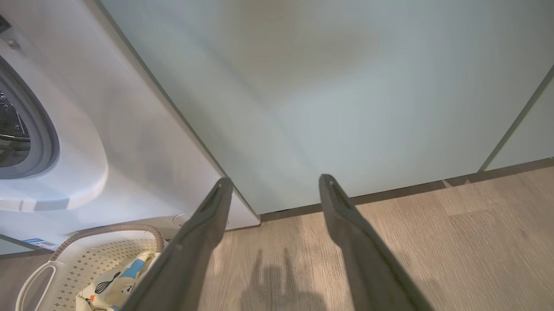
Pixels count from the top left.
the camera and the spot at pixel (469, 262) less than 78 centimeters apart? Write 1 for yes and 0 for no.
1
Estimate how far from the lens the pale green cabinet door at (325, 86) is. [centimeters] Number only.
21.8
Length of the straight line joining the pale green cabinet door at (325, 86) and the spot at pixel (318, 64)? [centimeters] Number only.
2.6
